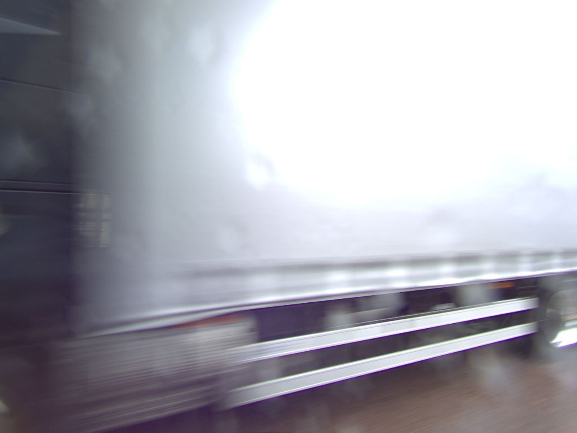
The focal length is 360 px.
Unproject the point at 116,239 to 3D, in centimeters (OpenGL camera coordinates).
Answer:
(-87, -11, -175)

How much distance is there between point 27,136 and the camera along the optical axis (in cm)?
156

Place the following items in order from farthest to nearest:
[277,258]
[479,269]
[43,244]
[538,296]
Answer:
1. [538,296]
2. [479,269]
3. [277,258]
4. [43,244]

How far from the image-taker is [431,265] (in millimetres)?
2926

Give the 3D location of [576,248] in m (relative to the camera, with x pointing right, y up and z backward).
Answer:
(3.20, -0.34, -4.11)

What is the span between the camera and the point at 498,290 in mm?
3392

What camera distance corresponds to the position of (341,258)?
2427 mm

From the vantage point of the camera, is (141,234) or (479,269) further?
(479,269)

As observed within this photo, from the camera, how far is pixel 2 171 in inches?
59.1

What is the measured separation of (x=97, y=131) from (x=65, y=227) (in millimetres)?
482

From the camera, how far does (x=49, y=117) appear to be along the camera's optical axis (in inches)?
62.7

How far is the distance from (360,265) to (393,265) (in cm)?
34

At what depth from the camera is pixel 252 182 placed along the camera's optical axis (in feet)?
6.93

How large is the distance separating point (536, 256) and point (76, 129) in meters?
4.17

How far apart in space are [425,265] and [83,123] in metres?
2.55

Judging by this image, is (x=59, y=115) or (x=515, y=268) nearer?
(x=59, y=115)

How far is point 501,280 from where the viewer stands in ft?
10.9

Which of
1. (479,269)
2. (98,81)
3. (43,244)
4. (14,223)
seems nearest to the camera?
(14,223)

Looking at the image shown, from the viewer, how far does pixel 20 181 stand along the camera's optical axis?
62.3 inches

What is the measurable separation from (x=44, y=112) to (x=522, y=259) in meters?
3.81

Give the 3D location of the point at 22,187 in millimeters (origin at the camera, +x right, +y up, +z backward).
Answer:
(-1222, 129, -1573)

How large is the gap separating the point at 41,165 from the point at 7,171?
0.13 metres

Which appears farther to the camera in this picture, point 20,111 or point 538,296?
point 538,296
